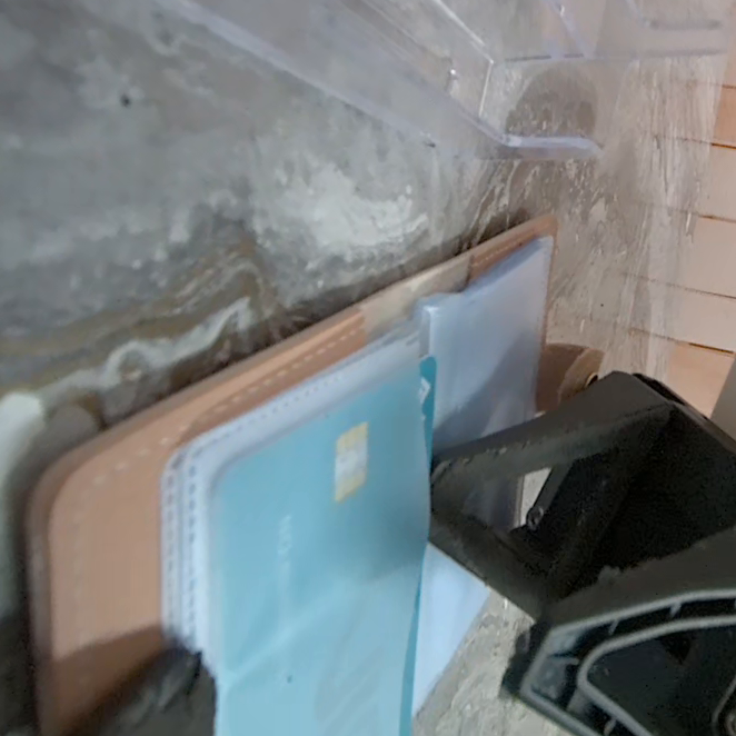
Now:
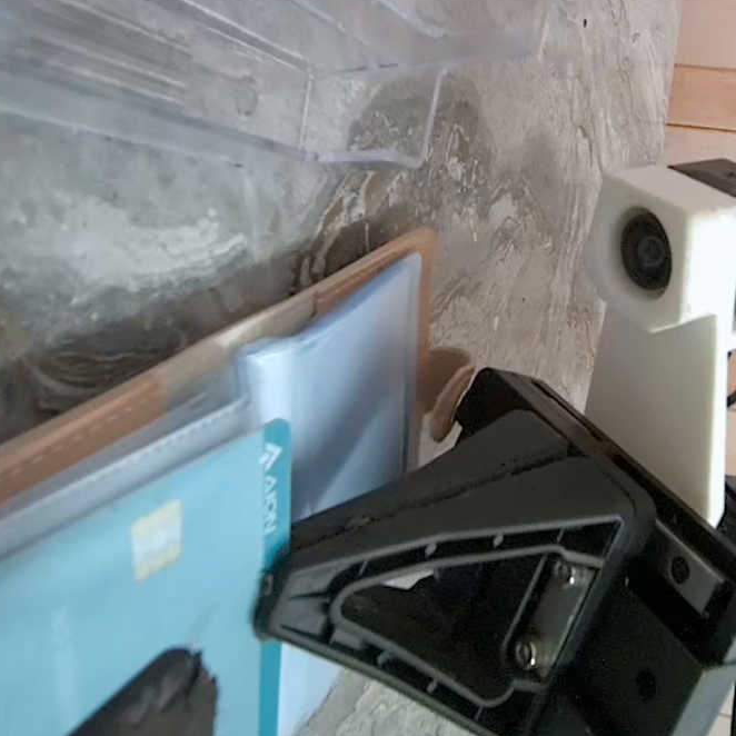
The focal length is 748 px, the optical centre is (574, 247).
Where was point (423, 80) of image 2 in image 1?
[561, 76]
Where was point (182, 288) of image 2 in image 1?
[381, 263]
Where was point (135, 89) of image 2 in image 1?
[371, 59]
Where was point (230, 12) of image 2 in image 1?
out of view
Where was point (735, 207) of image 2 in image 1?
out of view
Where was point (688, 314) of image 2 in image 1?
out of view
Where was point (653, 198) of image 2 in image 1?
out of view
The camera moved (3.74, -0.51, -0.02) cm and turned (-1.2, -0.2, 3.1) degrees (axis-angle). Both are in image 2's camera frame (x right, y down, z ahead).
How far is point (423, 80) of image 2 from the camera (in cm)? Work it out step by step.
Same point in image 1: (561, 76)
Lens distortion: small, but non-square pixels can throw off triangulation
Estimated depth ≈ 21.5 cm
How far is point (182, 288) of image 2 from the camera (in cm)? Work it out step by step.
Same point in image 1: (381, 263)
Lens distortion: small
With the camera's turn undone = (381, 263) rotated by (1.2, 0.2, -3.1) degrees = (385, 258)
Parallax in x = 385 − 182 = 203 px
Pixels from centre = 385 − 574 = -189 px
Depth = (focal length × move right − pixels from centre × move ahead) ÷ parallax = (748 × 3.74 − (-189) × (-0.02)) ÷ 203 = (2797.52 − 3.78) ÷ 203 = 2793.74 ÷ 203 = 13.8 cm
